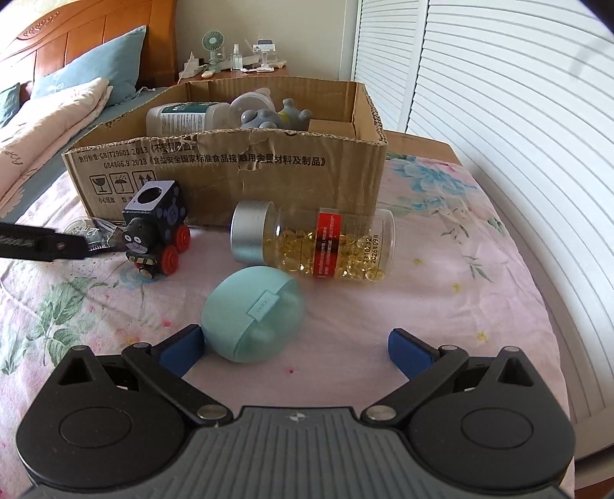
the black toy train located at (155,234) vs the white bottle located at (184,115) nearer:
The black toy train
the capsule bottle located at (319,244) vs the mint-green round case located at (253,313) nearer camera:
The mint-green round case
the surface at (488,119) vs the grey toy located at (274,117) nearer:
The grey toy located at (274,117)
the cardboard box located at (230,169) camera range:
172 mm
3D distance between the white bottle located at (184,115) and the capsule bottle located at (319,244):
217 mm
